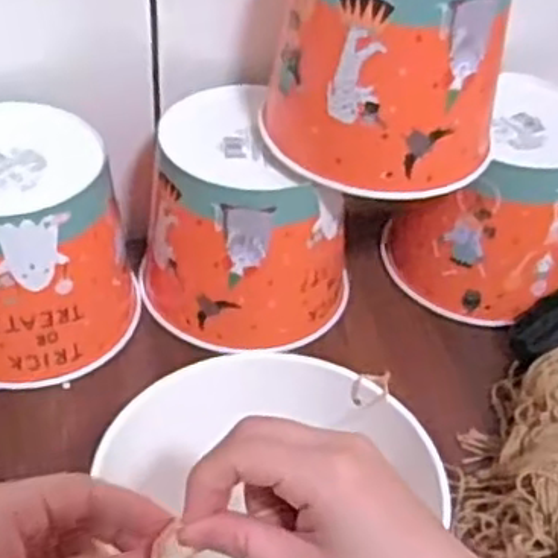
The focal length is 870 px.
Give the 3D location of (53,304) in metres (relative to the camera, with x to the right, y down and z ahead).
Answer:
(-0.149, 0.018, 0.575)

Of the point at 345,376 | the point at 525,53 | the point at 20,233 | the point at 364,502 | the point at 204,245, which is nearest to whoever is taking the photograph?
the point at 364,502

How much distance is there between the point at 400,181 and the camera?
567 mm

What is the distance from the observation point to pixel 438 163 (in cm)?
56.5

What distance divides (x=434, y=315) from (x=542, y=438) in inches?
6.69

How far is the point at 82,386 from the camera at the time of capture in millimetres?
612

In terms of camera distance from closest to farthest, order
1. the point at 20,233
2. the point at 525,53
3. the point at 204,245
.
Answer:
the point at 20,233 → the point at 204,245 → the point at 525,53

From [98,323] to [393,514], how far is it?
0.354m

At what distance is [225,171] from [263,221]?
4.3 cm

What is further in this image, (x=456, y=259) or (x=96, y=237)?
(x=456, y=259)

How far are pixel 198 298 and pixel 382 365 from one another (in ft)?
0.490

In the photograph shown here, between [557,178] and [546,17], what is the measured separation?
22.6cm

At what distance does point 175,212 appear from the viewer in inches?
23.72

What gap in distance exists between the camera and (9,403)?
1.957ft

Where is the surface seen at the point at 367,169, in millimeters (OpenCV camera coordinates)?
(56, -69, 563)

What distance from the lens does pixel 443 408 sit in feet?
2.065

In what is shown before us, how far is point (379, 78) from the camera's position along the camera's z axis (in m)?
0.527

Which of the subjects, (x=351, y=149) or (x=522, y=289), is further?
(x=522, y=289)

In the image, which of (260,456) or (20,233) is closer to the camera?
(260,456)

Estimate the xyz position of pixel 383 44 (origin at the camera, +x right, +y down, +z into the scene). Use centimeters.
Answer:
(6.0, -13.3, 51.5)

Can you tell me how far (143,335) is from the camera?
2.140ft

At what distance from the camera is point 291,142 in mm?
583
